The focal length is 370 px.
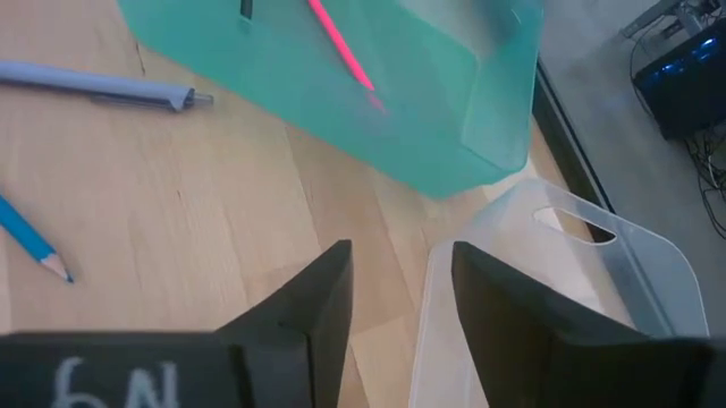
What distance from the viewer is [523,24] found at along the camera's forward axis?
29.4 centimetres

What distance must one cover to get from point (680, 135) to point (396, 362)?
2.415m

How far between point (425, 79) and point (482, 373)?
0.267 metres

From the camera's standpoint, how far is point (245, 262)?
7.89 inches

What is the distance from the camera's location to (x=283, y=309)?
6.6 centimetres

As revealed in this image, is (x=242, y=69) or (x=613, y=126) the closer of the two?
(x=242, y=69)

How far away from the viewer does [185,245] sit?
0.628ft

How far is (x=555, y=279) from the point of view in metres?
0.288

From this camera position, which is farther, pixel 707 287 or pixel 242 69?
pixel 707 287

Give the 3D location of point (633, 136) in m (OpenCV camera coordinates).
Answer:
(1.353, -0.332, 1.828)

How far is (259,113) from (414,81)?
13.6 cm

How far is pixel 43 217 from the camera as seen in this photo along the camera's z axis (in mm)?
171

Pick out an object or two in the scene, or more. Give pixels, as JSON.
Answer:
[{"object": "clear plastic bin", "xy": [524, 240]}]

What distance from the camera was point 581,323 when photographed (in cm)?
6.3

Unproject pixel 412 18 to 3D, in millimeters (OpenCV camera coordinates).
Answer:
(44, -166, 330)

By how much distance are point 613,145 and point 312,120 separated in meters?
1.934

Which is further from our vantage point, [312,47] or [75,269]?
[312,47]

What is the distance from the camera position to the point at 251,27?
17.9cm
